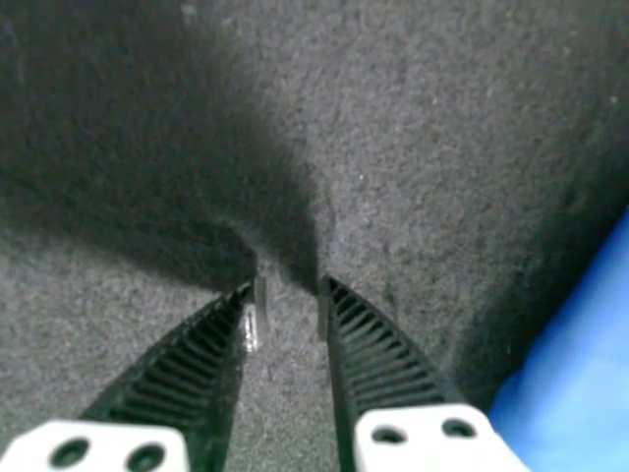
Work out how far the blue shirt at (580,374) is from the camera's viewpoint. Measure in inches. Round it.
4

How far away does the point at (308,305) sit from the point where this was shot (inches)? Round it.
4

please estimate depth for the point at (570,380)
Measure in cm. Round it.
12

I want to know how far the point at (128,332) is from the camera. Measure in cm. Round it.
10

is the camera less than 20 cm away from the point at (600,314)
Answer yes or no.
yes

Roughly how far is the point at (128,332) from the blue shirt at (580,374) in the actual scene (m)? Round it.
0.11

